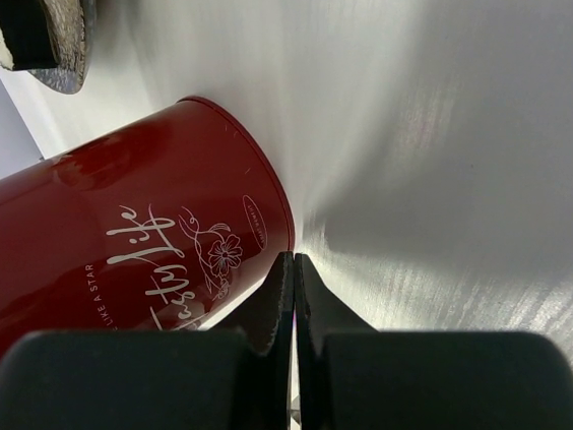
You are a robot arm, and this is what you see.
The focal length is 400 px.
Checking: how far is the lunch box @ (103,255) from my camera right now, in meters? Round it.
Close to 0.12 meters.
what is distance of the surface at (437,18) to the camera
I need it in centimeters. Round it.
The camera is 7 centimeters from the surface at (437,18).
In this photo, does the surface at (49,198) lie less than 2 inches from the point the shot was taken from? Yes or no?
no
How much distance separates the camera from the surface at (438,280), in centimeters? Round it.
11 centimeters or so.
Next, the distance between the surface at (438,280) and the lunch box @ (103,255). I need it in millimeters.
Around 96 millimeters.
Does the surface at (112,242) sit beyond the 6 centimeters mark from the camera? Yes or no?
yes
